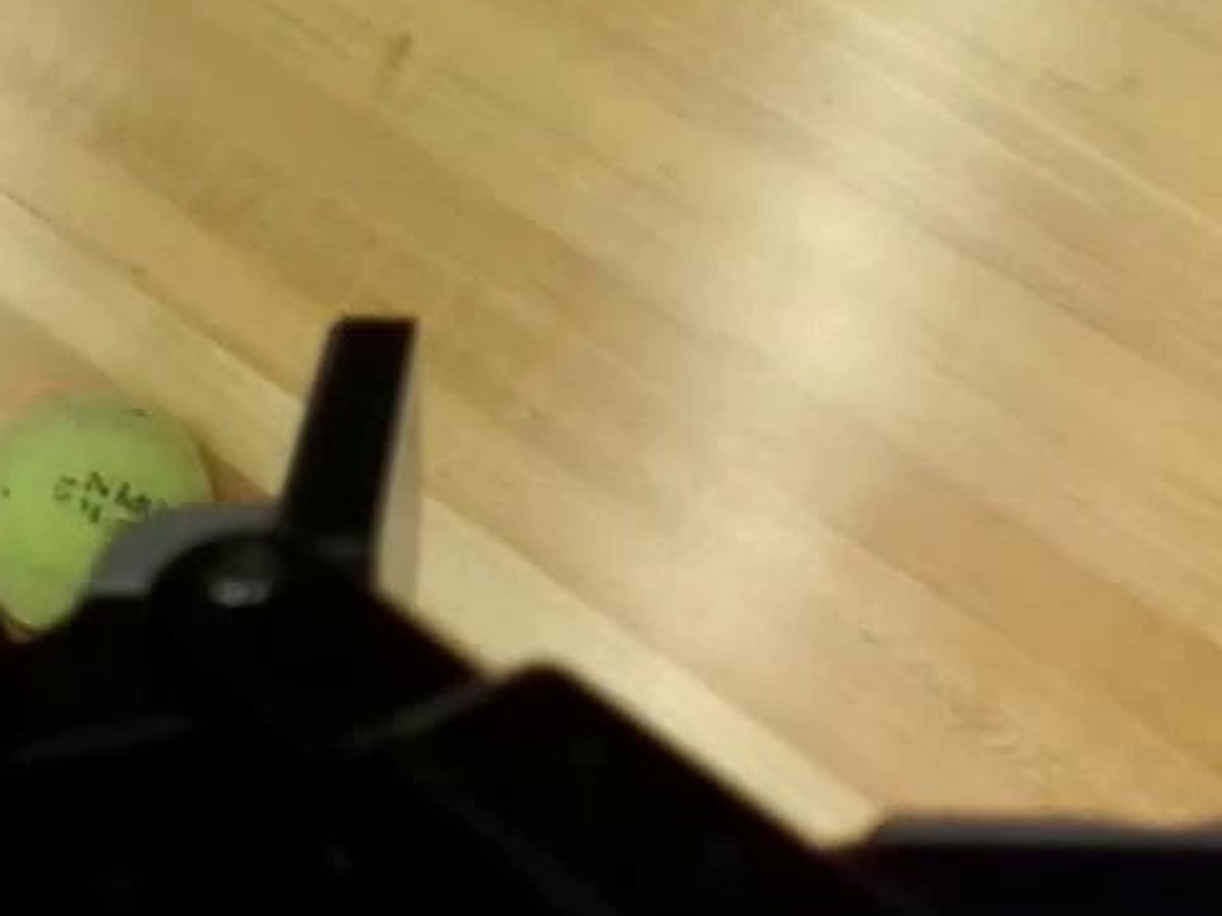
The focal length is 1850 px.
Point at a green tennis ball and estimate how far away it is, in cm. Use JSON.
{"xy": [84, 468], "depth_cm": 46.6}
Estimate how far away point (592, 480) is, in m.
0.493
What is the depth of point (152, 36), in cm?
55.0
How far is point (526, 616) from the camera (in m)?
0.492
